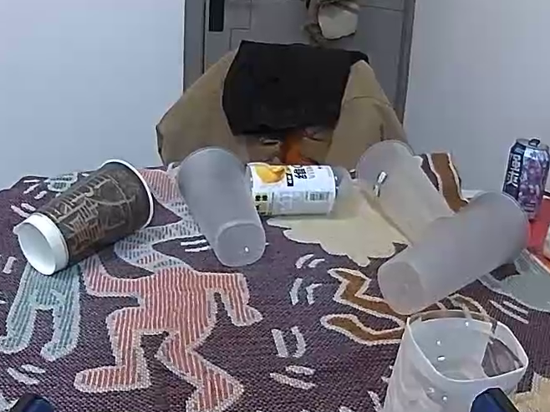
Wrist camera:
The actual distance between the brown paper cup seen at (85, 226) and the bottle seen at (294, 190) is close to 25.6 centimetres.
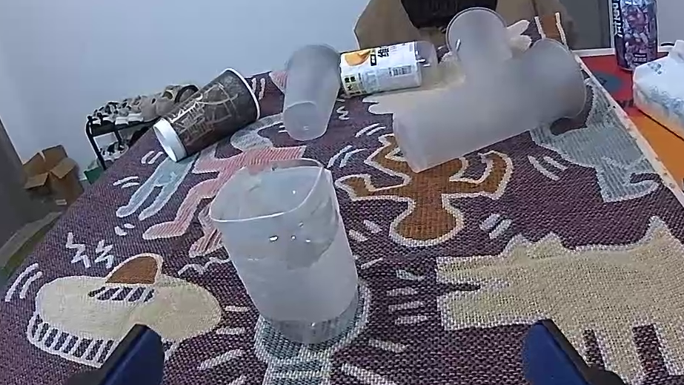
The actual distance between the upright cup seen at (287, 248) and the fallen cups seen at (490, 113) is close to 25.5 centimetres.
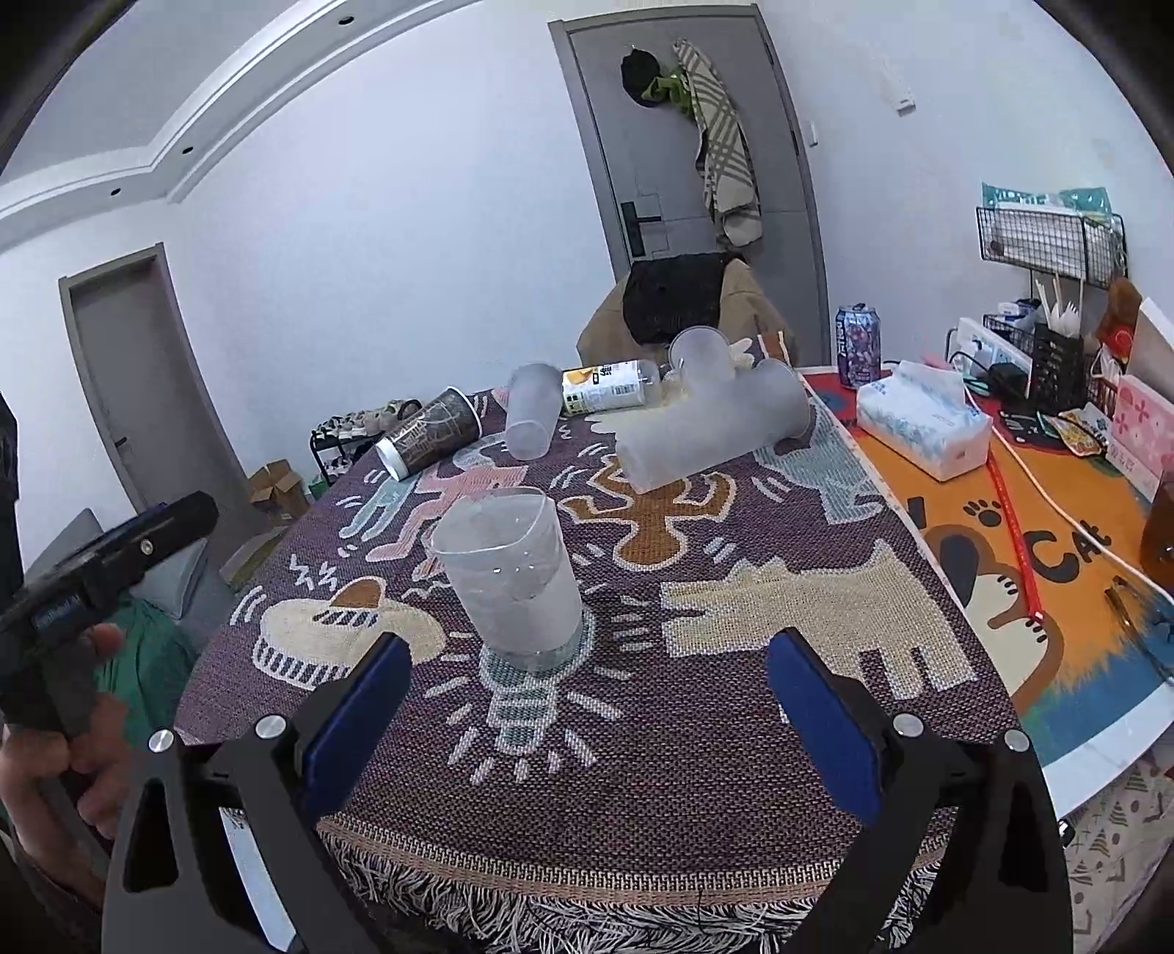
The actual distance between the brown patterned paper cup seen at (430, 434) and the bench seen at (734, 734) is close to 51.8 centimetres.
